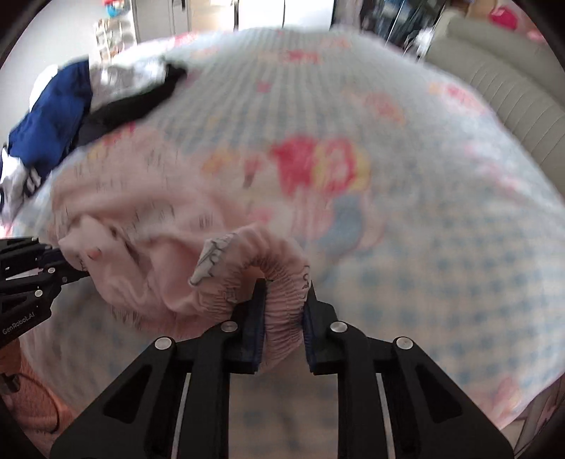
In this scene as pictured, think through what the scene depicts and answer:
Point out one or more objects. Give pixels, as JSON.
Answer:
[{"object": "pink garment", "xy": [141, 247]}]

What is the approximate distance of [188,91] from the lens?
36.8 centimetres

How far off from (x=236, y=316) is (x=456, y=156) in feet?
1.322

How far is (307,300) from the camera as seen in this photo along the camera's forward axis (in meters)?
0.093

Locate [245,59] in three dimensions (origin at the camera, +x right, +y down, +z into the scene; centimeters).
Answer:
(-10.2, -50.3, 48.6)

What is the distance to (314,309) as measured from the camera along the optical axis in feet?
0.285

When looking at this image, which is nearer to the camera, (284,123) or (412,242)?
(412,242)

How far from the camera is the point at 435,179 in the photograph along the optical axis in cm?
23.4

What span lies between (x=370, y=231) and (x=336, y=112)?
0.239 m

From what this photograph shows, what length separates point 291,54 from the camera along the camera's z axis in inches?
20.58

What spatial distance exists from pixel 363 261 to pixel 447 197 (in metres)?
0.168

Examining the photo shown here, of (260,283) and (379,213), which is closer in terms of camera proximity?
(260,283)

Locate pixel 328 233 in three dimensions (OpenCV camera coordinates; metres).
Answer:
(0.039, 0.002, 0.173)

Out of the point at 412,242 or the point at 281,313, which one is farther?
the point at 412,242

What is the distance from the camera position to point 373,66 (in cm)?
49.2

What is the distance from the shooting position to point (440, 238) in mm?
174

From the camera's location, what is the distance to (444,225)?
18.4cm

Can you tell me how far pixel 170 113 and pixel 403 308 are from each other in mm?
422
